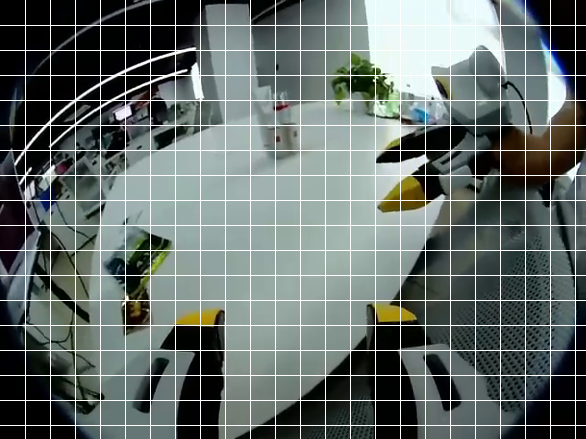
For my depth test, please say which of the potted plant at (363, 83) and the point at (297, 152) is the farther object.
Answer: The potted plant at (363, 83).
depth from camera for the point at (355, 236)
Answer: Approx. 25.5 centimetres.
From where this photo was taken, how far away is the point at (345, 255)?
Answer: Approx. 23.3 centimetres.
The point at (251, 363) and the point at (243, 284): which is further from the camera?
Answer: The point at (243, 284).
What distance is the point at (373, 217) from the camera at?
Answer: Approx. 28.3 centimetres.
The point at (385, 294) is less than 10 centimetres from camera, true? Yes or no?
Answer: No.
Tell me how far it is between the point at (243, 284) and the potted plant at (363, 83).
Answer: Approx. 115.9 centimetres.
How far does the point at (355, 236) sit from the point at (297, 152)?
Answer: Approx. 32.6 centimetres.
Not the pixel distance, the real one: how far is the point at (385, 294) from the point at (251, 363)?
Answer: Approx. 15.6 centimetres.
